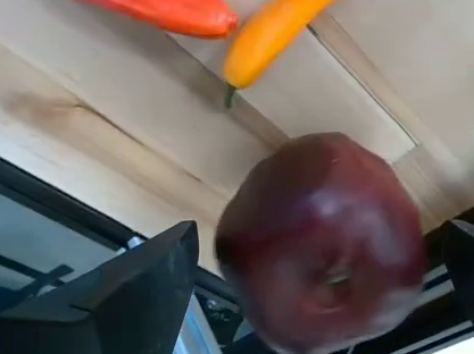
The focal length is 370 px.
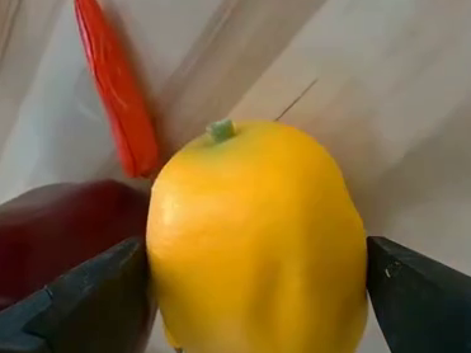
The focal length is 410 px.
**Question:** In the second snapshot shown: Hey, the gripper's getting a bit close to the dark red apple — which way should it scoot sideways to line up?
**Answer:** left

